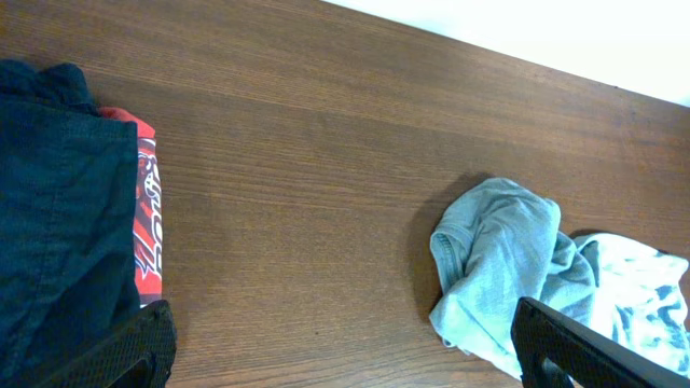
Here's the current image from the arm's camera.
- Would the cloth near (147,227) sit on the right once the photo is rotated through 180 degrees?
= yes
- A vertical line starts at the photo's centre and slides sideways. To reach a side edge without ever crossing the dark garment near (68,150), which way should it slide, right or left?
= right
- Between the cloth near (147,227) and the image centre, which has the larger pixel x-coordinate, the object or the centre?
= the centre
